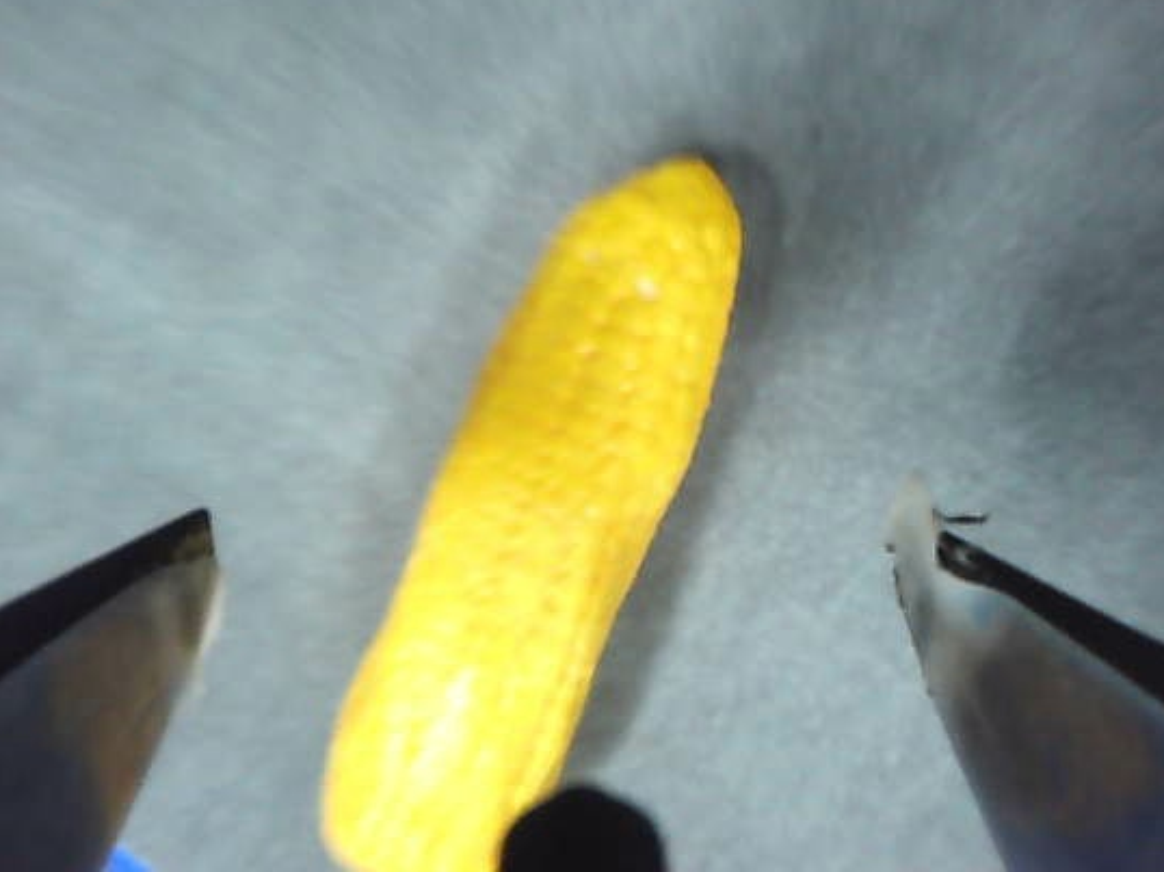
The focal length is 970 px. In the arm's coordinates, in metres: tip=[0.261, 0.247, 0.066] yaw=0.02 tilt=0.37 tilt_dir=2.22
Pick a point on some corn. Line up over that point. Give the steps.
Corn: pixel (550, 507)
Where the gripper would land: (595, 502)
Error right in the image: about -0.007 m
Error up in the image: about -0.001 m
Image right, in the arm's axes = (cos(yaw), sin(yaw)) = (cos(0.02), sin(0.02)) = (1.000, 0.020)
Image up, in the arm's axes = (-sin(yaw), cos(yaw)) = (-0.020, 1.000)
Move = error right * image right + error up * image up = -0.007 * (1.000, 0.020) + (-0.001) * (-0.020, 1.000) = (-0.007, -0.001) m
Target = tip + move = (0.261, 0.247) + (-0.007, -0.001) = (0.254, 0.246) m
Length of the move = sqrt((-0.007)^2 + (-0.001)^2) = 0.007 m
Lined up before moving (within 0.02 m)? 0.007 < 0.02, so yes
